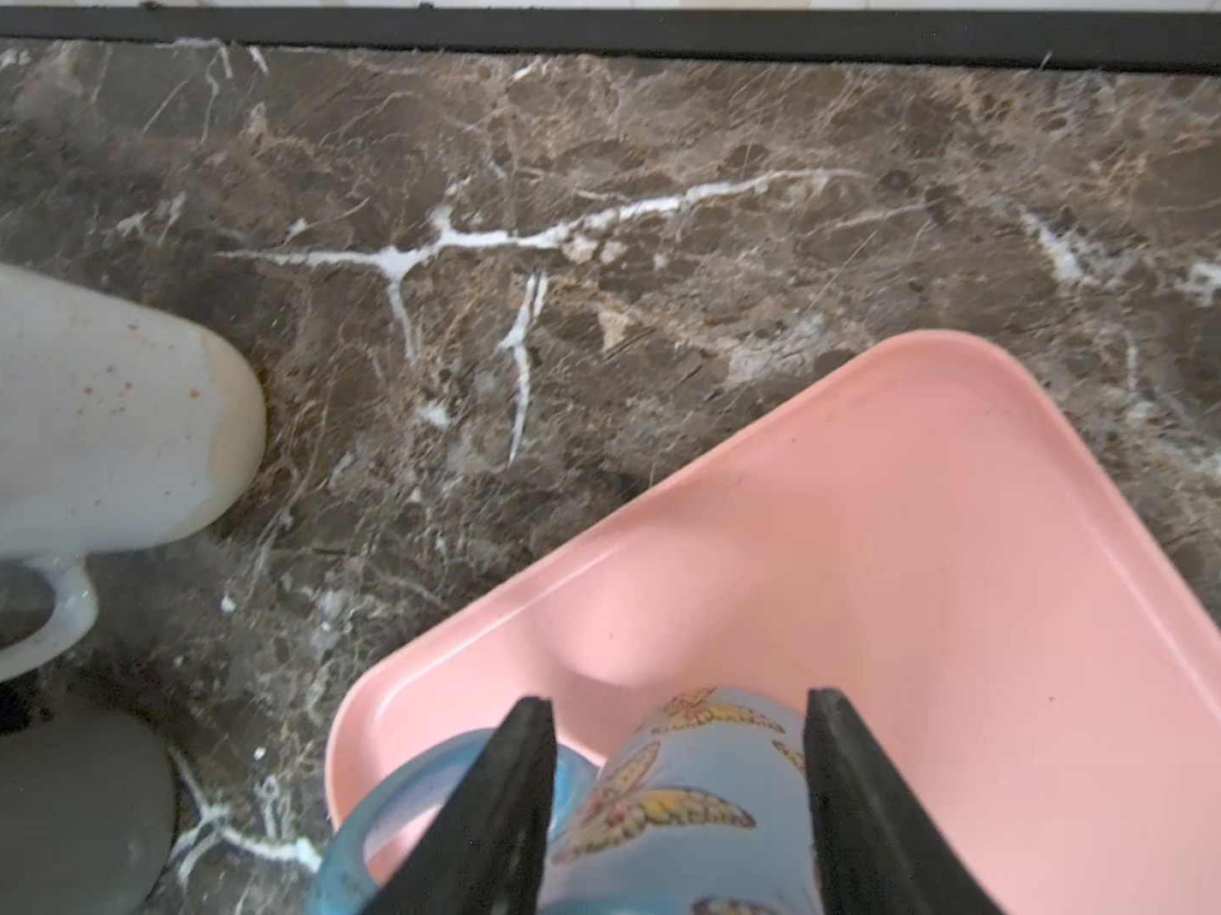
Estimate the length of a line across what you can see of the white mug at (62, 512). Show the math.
Physical size ≈ 11.7 cm
Edge pixels: (62, 283), (62, 651)
Size in the image = 651 − 283 = 368 px
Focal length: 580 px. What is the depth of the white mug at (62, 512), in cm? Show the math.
Distance from the camera = focal length × physical size / size in the image = 580 × 11.7 / 368 = 18.4 cm
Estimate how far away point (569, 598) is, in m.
0.203
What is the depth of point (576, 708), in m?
0.197
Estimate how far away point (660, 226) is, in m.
0.223
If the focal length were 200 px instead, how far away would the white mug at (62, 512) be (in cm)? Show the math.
Distance from the camera = focal length × physical size / size in the image = 200 × 11.7 / 368 = 6.4 cm
